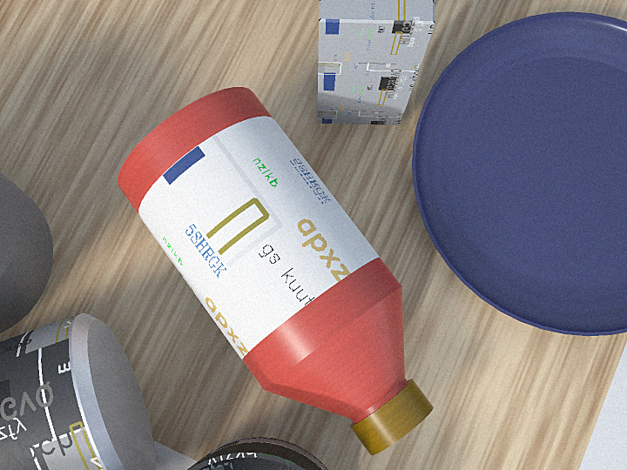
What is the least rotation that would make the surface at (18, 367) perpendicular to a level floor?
approximately 53 deg

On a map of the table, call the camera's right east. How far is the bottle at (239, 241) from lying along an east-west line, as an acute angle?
approximately 53 deg

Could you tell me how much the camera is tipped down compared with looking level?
approximately 80 deg

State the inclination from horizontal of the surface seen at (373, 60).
approximately 90 deg

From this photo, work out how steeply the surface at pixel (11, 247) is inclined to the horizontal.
approximately 89 deg

